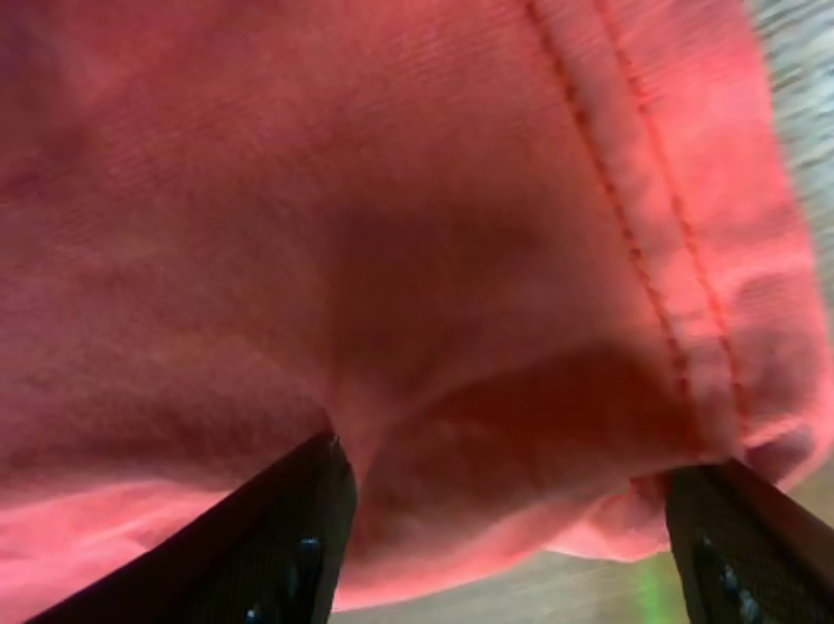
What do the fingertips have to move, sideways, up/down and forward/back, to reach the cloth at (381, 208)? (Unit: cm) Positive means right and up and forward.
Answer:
(-1.5, 5.1, -0.3)
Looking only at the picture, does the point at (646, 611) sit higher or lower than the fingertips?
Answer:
lower
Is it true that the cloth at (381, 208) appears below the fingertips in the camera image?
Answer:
no
